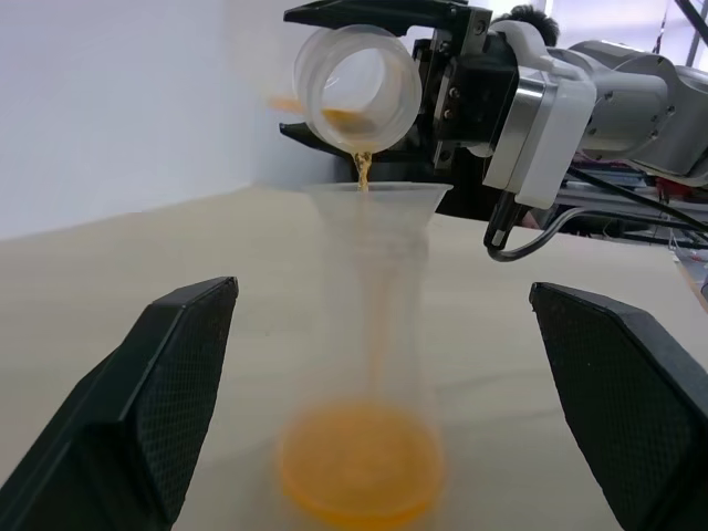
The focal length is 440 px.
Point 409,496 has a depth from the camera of 21.2 cm.
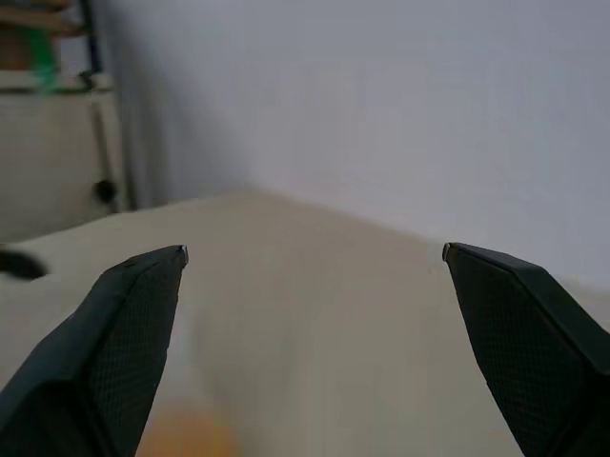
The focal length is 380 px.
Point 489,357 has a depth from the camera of 7.9 cm.
